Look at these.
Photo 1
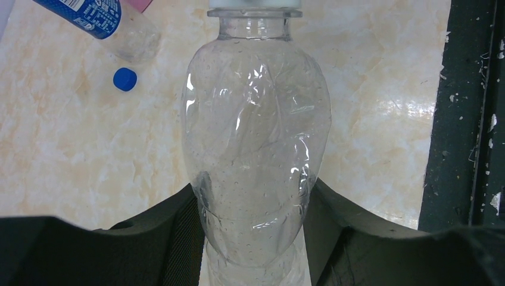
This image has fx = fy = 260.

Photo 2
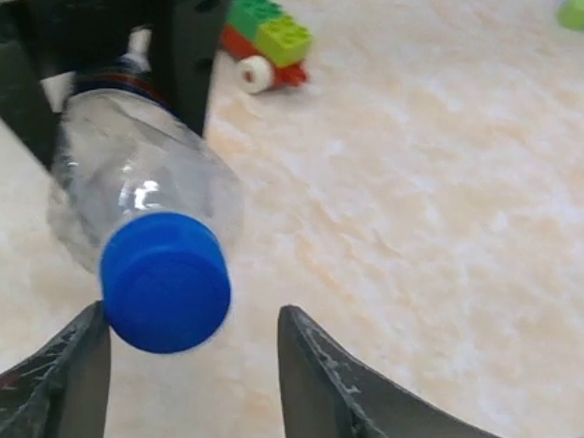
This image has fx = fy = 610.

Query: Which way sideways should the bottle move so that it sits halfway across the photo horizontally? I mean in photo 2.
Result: right
